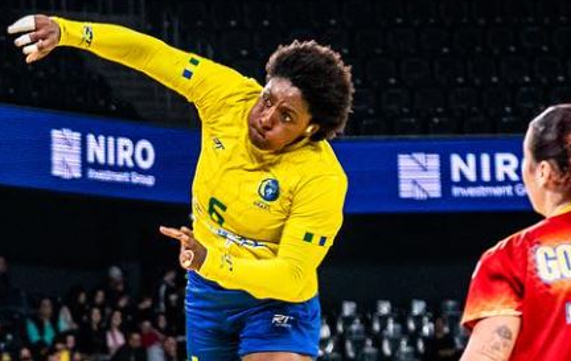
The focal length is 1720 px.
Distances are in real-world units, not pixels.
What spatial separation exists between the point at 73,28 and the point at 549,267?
9.62 feet

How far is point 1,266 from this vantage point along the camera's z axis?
22791 millimetres

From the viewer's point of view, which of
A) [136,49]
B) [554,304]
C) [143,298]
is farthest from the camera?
[143,298]

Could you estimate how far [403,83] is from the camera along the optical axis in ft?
85.9

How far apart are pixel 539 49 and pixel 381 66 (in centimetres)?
252

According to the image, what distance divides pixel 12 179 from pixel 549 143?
57.1 feet

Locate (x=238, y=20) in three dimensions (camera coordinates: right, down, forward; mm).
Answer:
(-723, -2444, 26468)

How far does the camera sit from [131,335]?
2207cm

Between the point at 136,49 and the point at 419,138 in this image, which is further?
the point at 419,138

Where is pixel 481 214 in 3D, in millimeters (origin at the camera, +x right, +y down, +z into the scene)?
(3141, 558, 27866)

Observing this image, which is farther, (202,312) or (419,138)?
(419,138)

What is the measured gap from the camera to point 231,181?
706 centimetres

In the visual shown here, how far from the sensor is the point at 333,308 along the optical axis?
87.8ft

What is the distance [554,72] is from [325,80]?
20.0m

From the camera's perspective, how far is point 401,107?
25766 mm

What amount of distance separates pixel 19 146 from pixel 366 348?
18.6ft

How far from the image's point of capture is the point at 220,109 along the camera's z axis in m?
7.28

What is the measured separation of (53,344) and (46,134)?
286 cm

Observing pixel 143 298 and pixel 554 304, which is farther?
pixel 143 298

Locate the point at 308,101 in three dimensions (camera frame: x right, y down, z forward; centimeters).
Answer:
(9, -32, 700)

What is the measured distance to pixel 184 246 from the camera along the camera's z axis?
6.43 m

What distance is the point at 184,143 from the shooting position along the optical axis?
23.7 meters

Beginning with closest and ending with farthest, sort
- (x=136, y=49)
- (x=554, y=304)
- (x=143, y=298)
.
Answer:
(x=554, y=304)
(x=136, y=49)
(x=143, y=298)
